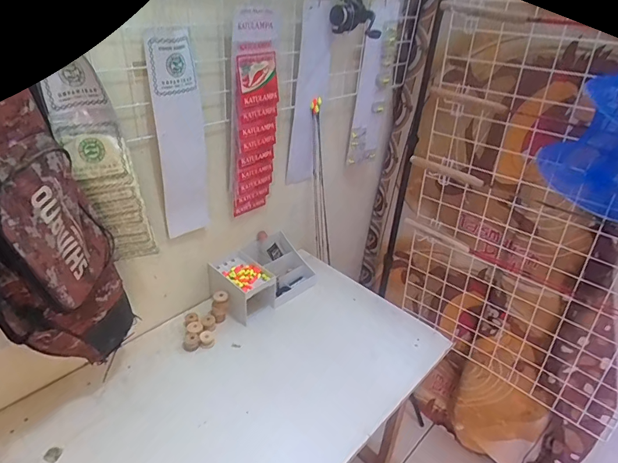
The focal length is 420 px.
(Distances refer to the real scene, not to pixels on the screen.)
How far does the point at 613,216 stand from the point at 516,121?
10.67 inches

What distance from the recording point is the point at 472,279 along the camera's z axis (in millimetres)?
1135

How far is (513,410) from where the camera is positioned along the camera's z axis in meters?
1.279

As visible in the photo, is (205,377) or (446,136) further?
(446,136)

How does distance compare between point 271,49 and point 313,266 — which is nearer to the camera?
point 271,49

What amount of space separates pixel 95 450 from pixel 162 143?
0.534 meters

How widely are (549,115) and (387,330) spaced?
1.847 feet

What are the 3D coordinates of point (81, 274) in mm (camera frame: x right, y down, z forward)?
(-330, 63, 612)

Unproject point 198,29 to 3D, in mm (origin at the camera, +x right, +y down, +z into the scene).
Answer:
(-197, -360, 750)

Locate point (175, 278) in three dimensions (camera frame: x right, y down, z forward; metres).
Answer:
(-0.291, 0.103, 0.918)

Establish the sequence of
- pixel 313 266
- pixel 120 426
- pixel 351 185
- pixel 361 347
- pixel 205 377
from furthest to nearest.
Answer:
pixel 351 185 > pixel 313 266 > pixel 361 347 > pixel 205 377 > pixel 120 426

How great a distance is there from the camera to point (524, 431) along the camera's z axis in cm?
129.0

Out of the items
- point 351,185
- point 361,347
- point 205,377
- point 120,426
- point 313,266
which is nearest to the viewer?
point 120,426

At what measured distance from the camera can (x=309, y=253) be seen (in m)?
1.173

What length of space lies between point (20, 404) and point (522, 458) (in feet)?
4.523

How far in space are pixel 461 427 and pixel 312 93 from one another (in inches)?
45.59

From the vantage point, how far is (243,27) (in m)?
0.763

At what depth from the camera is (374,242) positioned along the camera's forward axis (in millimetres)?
1480

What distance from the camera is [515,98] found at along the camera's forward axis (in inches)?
34.02

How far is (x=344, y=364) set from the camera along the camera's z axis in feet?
3.075

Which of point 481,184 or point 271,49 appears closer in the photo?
point 271,49

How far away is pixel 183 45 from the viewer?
692mm

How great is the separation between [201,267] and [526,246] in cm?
79.8
